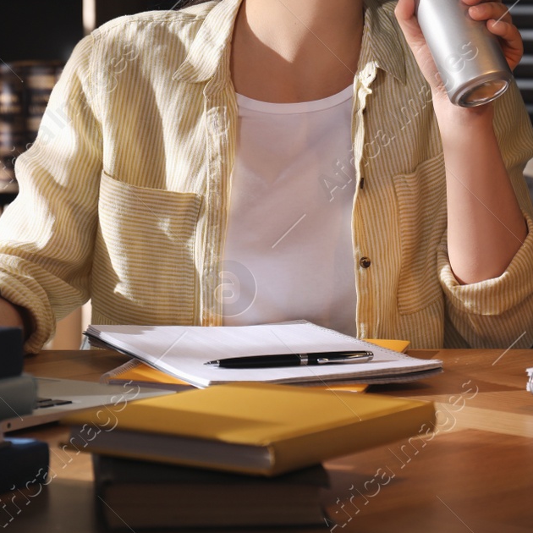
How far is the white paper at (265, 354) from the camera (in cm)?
116.6
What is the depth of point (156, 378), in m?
1.121
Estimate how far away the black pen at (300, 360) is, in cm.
113.1
